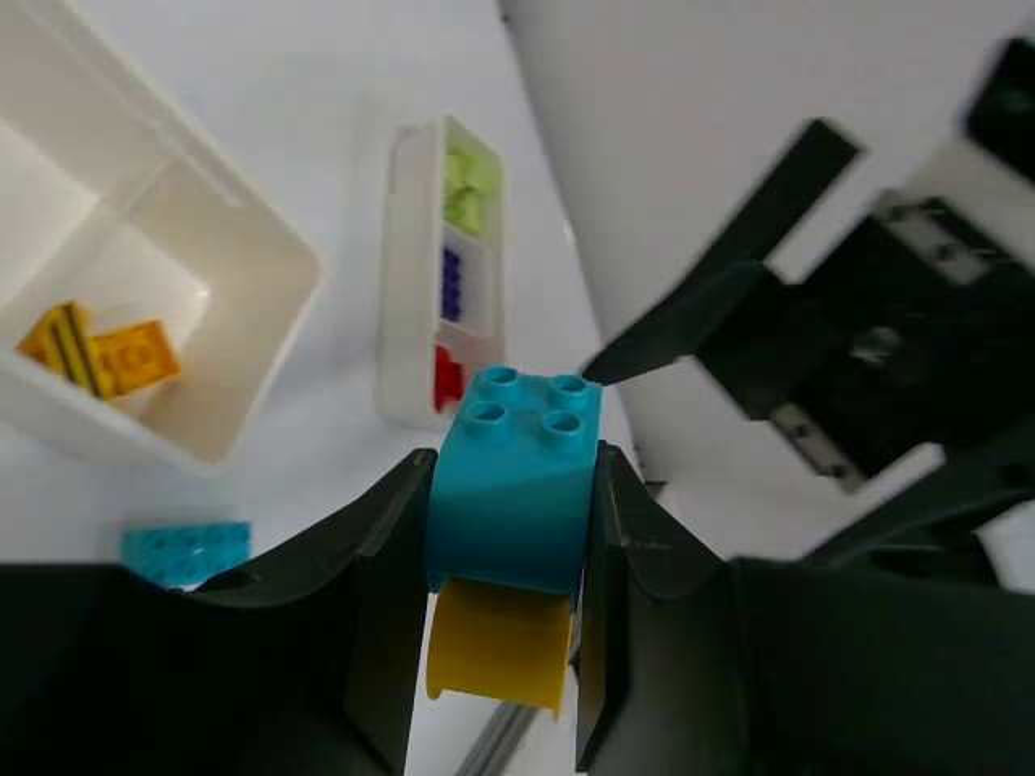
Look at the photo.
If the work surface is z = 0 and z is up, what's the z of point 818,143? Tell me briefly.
Its height is 34.1cm.
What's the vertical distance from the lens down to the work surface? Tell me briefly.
The camera is at 35.7cm.
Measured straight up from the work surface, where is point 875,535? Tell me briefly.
It's 33.9cm up.
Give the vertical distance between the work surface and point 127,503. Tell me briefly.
It's 0.0cm up.
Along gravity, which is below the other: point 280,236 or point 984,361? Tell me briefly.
Point 280,236 is lower.
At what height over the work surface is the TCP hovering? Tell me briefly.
The drop is 26.9cm.
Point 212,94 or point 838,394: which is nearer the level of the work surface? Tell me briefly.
Point 212,94 is lower.
